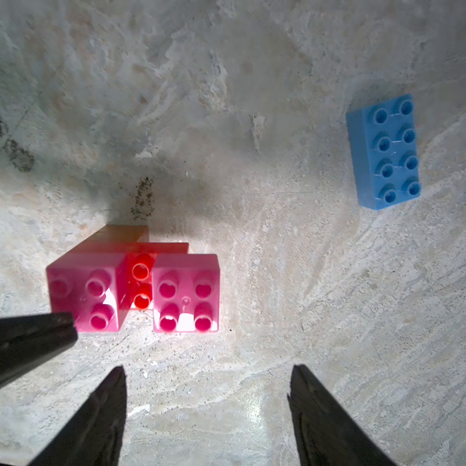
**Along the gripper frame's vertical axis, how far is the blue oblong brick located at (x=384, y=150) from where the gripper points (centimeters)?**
up 5.6 centimeters

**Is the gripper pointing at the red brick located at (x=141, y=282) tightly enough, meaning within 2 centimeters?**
no

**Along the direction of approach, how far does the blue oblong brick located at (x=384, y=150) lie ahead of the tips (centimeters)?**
10.6 centimeters

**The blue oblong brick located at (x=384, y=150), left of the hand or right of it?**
right

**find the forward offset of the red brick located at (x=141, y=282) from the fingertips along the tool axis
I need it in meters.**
0.047 meters

